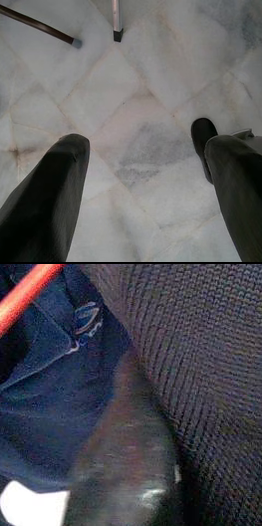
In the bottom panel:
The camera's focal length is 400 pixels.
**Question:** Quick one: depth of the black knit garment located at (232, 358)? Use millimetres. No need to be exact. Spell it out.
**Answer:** fifty-nine millimetres

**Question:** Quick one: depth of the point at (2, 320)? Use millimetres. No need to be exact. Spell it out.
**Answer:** one hundred sixty-four millimetres

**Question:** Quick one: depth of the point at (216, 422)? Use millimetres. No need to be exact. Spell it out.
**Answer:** sixty millimetres

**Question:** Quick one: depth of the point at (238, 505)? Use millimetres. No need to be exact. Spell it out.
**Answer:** sixty-one millimetres

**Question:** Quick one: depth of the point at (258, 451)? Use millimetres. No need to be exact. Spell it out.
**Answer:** fifty-nine millimetres

